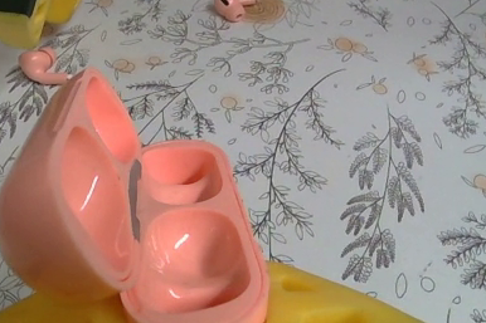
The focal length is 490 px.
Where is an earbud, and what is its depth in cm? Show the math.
Position in the image: (38, 62)
Edges: (29, 77), (56, 60)
Size in pixels = sqrt((56 - 29)**2 + (77 - 60)**2) = 32 px
Real size ~ 1.8 cm
Depth = focal length * real size / size in pixels = 490 * 1.8 / 32 = 27.6 cm
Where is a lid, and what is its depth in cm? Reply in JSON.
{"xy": [66, 219], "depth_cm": 5.6}
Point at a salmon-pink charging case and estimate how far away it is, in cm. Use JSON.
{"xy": [102, 214], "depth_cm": 7.2}
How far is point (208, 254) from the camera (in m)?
0.080
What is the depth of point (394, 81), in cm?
28.9
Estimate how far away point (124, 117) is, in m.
0.107
